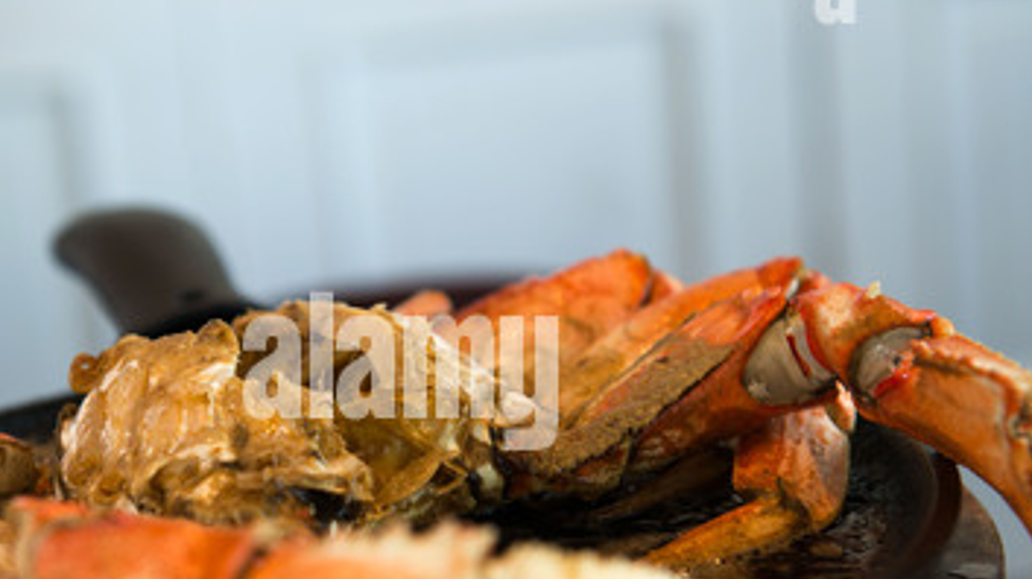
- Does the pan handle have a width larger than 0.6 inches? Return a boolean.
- true
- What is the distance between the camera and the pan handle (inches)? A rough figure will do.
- roughly 25 inches
